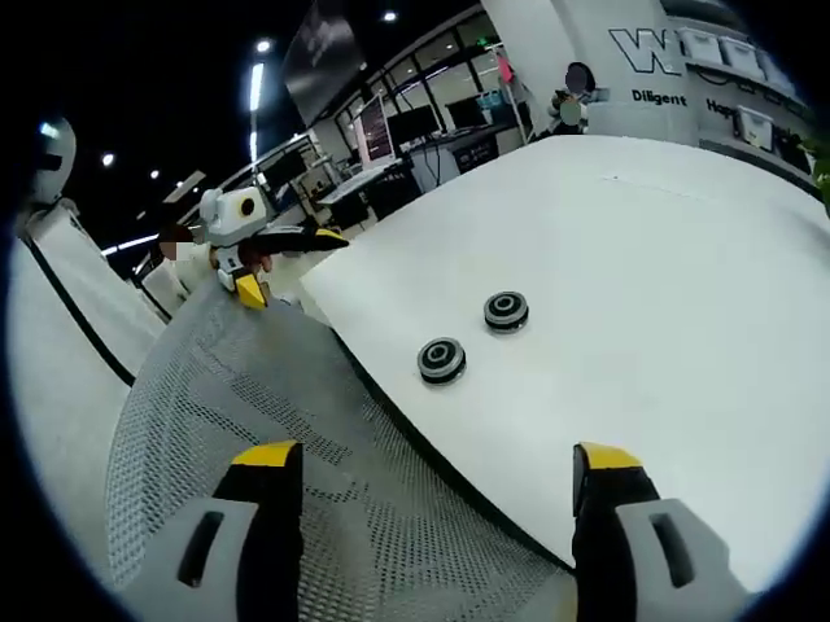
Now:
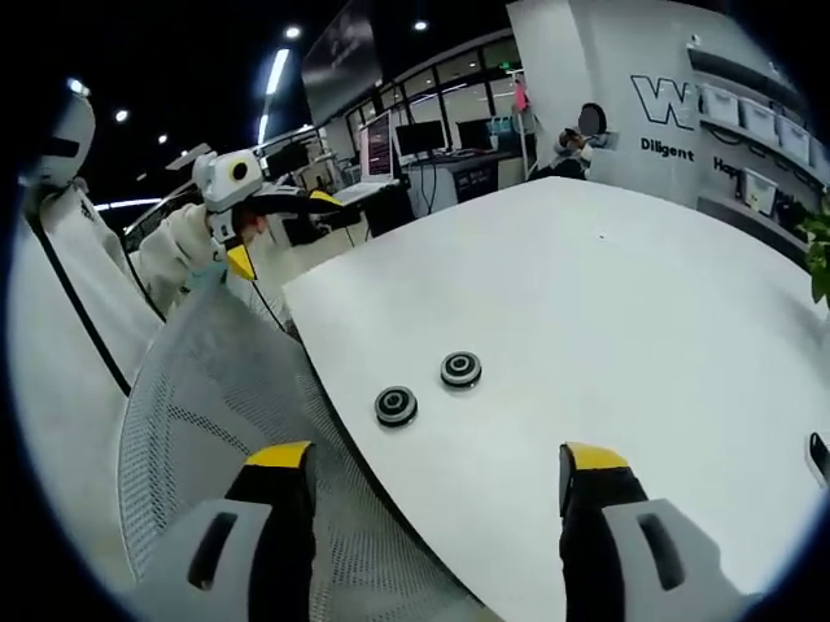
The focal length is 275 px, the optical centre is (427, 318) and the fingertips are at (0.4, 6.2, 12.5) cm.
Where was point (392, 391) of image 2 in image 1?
[435, 344]
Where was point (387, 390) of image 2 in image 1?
[429, 344]
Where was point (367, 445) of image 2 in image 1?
[412, 407]
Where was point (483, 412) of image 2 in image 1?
[537, 352]
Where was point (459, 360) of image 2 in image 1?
[503, 300]
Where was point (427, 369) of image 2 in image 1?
[469, 316]
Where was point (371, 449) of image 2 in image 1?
[417, 410]
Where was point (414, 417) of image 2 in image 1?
[462, 369]
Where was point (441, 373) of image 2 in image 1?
[485, 317]
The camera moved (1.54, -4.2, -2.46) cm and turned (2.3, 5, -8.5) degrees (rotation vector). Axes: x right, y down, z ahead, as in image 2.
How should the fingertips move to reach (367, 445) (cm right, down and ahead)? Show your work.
Match in image 1: (412, 407)
Lens distortion: too large to triangulate
Depth: about 24.7 cm
Right of the camera: about -5.9 cm
Down from the camera: about 12.6 cm
From the fingertips = (right, down, depth) - fingertips = (-5.9, 12.6, 24.7) - (0.4, 6.2, 12.5) = (-6.3, 6.4, 12.2) cm
Between the fingers? no
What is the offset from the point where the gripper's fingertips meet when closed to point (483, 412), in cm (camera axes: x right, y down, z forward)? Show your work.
Match in image 1: (537, 352)
Lens distortion: too large to triangulate
Depth: about 25.2 cm
Right of the camera: about 5.4 cm
Down from the camera: about 9.2 cm
From the fingertips = (right, down, depth) - fingertips = (5.4, 9.2, 25.2) - (0.4, 6.2, 12.5) = (5.0, 3.0, 12.7) cm
Between the fingers? no
